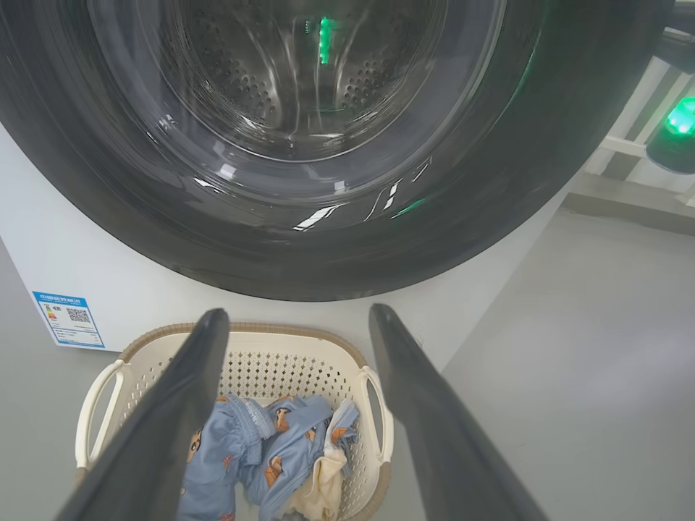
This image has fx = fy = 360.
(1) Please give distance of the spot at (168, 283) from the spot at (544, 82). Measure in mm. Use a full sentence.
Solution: The segment joining the spot at (168, 283) and the spot at (544, 82) has a length of 405mm.
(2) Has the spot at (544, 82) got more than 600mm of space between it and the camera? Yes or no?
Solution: no
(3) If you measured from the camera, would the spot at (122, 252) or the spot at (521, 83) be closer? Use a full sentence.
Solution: The spot at (122, 252) and the spot at (521, 83) differ in depth, and the closer of them is the spot at (521, 83).
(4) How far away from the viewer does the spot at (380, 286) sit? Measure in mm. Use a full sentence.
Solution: Relative to the camera, the spot at (380, 286) sits at a depth of 371mm.
